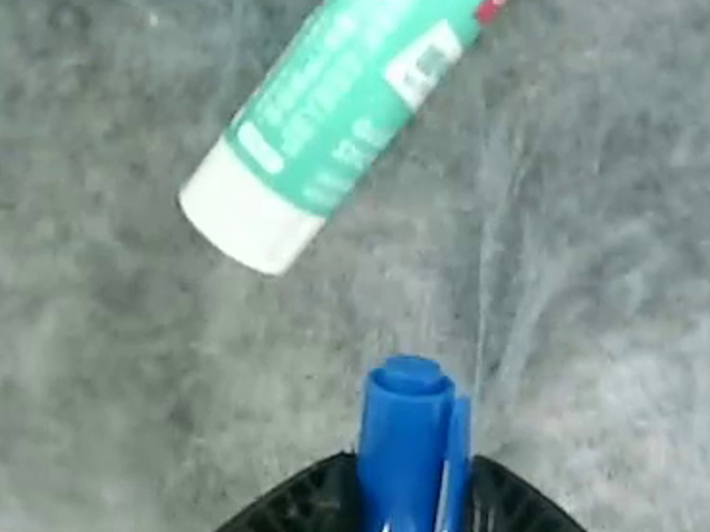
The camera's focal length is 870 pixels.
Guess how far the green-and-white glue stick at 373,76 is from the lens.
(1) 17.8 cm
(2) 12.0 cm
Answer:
2
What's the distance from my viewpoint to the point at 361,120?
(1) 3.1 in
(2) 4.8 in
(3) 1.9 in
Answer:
2
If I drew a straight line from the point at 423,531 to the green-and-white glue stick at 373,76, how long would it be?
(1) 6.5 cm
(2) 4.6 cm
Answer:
1
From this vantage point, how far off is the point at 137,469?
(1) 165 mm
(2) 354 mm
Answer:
1
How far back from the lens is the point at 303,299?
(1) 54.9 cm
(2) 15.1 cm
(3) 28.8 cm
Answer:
2
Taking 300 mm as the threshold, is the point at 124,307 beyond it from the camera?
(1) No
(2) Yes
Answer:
1
